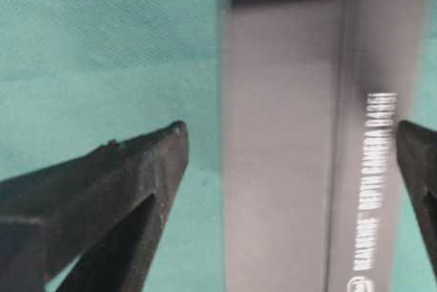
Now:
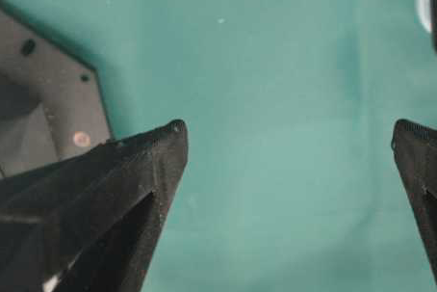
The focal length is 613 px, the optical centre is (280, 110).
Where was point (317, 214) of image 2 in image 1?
out of view
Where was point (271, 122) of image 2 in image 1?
out of view
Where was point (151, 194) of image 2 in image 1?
on the gripper
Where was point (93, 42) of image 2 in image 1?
out of view
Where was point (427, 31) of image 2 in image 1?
out of view
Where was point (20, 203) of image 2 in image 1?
on the gripper
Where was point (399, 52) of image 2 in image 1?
out of view
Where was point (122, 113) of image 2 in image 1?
out of view
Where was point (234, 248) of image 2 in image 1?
out of view
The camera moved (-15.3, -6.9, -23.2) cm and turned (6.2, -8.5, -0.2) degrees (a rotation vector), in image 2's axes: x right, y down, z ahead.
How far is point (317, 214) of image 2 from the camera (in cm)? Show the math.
Match in image 1: out of view, so can't triangulate
Depth by eye ≈ 47.1 cm
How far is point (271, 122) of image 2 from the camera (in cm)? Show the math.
Match in image 1: out of view, so can't triangulate
Depth by eye ≈ 43.8 cm
